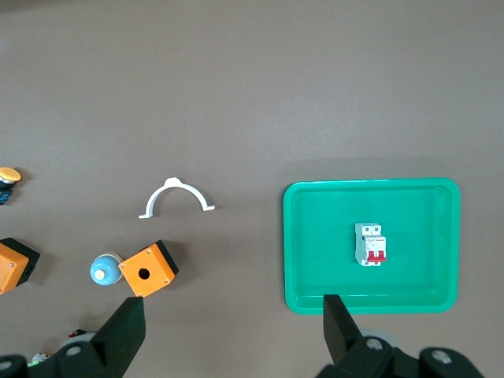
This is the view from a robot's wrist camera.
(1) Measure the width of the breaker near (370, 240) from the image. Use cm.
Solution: roughly 5.6 centimeters
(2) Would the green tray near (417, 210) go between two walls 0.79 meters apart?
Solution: Yes.
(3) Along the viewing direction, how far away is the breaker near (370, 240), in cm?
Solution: 54.6 centimeters.
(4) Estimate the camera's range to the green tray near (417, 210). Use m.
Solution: It's 0.599 meters away.
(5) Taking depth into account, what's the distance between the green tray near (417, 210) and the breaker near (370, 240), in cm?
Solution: Estimated: 13.5 centimeters.
